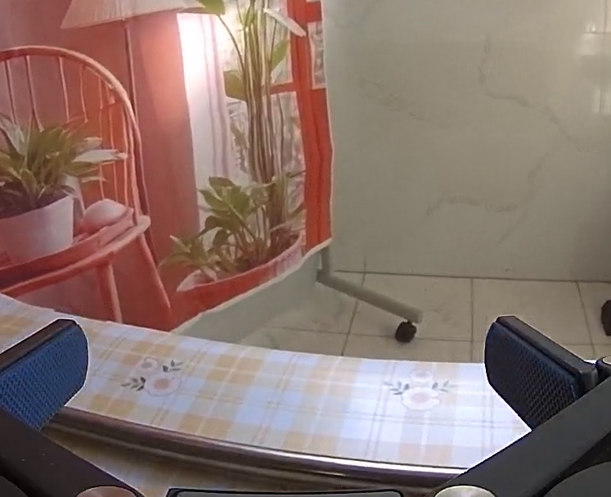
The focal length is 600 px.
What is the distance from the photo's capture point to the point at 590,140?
140.4cm

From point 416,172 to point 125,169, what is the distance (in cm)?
79.0

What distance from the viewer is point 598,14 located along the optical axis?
1260 mm

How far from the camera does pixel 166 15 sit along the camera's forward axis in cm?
97.2

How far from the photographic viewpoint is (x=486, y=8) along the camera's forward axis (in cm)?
131.2

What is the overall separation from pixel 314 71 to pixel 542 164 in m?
0.631

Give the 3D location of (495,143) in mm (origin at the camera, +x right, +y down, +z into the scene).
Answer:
(474, -253, 1459)

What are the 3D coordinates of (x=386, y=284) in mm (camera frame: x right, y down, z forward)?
(219, 99, 1654)

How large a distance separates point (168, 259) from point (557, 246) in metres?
1.023

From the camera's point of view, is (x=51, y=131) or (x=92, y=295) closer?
(x=51, y=131)

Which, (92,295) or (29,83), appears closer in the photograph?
(29,83)

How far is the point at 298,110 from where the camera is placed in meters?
1.287

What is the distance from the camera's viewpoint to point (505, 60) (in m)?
1.360

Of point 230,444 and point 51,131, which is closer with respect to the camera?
point 230,444

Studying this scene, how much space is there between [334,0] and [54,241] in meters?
0.867

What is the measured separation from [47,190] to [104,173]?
4.30 inches

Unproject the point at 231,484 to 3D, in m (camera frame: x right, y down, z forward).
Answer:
(-0.063, 0.209, 0.510)

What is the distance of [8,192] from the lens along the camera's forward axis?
86.0cm

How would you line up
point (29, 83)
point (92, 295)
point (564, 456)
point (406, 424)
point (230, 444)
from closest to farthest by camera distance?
point (564, 456)
point (230, 444)
point (406, 424)
point (29, 83)
point (92, 295)

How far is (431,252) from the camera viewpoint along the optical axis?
163.3cm

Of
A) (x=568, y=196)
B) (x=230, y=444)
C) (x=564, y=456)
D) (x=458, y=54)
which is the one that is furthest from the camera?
(x=568, y=196)

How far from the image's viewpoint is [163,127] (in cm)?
104.8

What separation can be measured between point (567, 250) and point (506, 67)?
1.732 feet
